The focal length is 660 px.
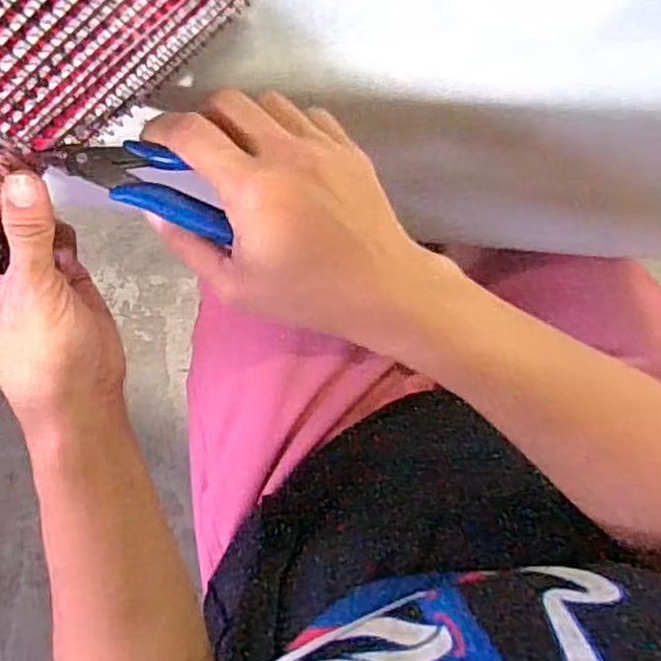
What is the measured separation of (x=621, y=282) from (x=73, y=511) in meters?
0.396

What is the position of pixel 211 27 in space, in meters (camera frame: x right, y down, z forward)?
(-0.058, -0.147, 0.294)

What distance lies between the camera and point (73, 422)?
286mm

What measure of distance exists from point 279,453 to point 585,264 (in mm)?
265

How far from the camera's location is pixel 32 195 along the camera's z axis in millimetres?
256

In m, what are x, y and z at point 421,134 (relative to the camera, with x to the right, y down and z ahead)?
(0.047, -0.105, 0.345)

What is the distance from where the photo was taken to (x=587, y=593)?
0.265 meters

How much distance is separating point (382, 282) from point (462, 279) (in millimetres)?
39

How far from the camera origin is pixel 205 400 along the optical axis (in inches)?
19.31

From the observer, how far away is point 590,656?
0.243 metres

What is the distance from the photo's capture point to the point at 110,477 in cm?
30.5

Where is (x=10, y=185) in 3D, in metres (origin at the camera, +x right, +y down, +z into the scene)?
(-0.131, -0.059, 0.251)

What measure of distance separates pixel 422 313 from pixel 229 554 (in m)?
0.249

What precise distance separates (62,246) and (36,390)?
0.220 ft

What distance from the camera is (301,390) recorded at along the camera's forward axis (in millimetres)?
452

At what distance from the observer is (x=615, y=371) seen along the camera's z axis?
30.4 cm

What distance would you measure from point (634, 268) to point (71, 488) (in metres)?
0.413

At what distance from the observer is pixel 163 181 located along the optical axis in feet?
0.886
